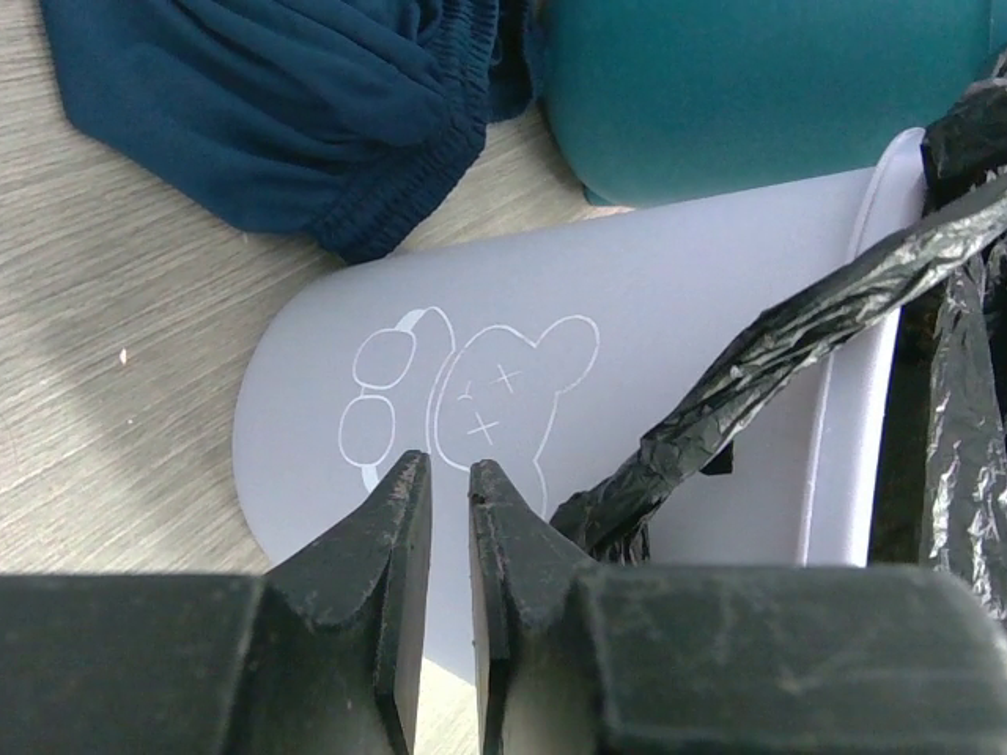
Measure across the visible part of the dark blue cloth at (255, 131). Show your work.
Physical span ≈ 18.6 cm
Opposite edges: (82, 131), (483, 131)
Span in the image = 483 − 82 = 401 px
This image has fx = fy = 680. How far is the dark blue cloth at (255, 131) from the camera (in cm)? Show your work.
Depth = focal length × physical span / span in the image = 680 × 18.6 / 401 = 31.5 cm
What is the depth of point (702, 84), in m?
0.392
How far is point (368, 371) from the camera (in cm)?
26.7
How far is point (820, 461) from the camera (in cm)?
15.0
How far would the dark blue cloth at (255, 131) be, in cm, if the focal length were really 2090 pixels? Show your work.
Depth = focal length × physical span / span in the image = 2090 × 18.6 / 401 = 96.9 cm
